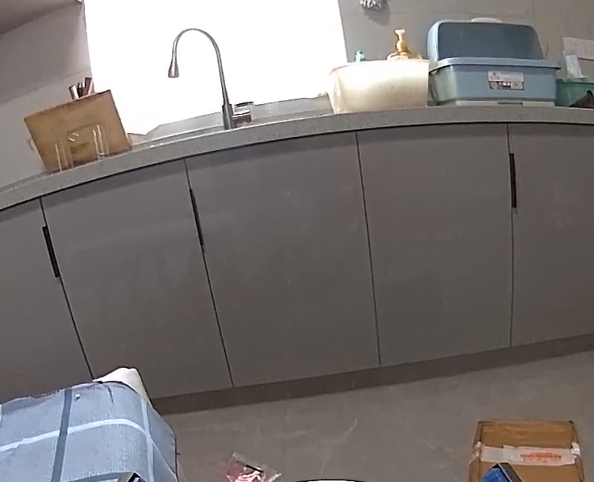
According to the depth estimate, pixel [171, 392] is 129 centimetres from the camera.
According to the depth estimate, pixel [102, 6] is 157 centimetres from the camera.
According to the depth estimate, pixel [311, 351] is 127 centimetres from the camera.
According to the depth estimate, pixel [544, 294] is 124 centimetres from the camera.
